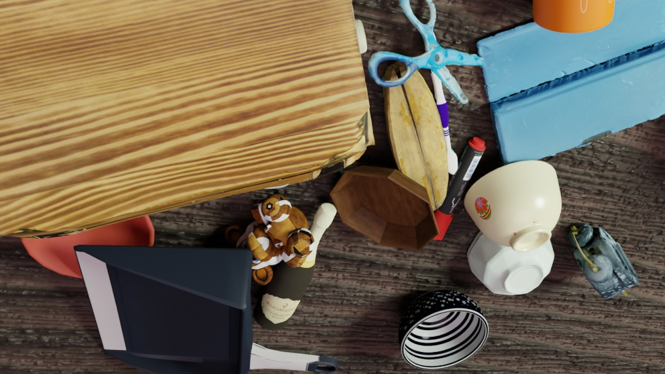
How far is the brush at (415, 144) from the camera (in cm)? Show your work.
Edges: (400, 62), (433, 209)
True span across the view ≈ 16.4 cm
Span in pixels = √((433 - 400)² + (209 - 62)²) = 151 px
Focal length ≈ 610 px
Distance = focal length · true span / span in pixels = 610 · 16.4 / 151 = 66.3 cm
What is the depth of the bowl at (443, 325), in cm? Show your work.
Edges: (398, 329), (488, 329)
True span across the view ≈ 12.2 cm
Span in pixels = 488 - 398 = 90 px
Distance = focal length · true span / span in pixels = 610 · 12.2 / 90 = 82.7 cm
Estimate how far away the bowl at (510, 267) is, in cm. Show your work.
Edges: (467, 260), (554, 260)
True span across the view ≈ 11.4 cm
Span in pixels = 554 - 467 = 87 px
Distance = focal length · true span / span in pixels = 610 · 11.4 / 87 = 79.9 cm
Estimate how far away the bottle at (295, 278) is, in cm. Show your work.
Edges: (328, 202), (266, 328)
True span across the view ≈ 16.6 cm
Span in pixels = √((328 - 266)² + (328 - 202)²) = 140 px
Distance = focal length · true span / span in pixels = 610 · 16.6 / 140 = 72.3 cm
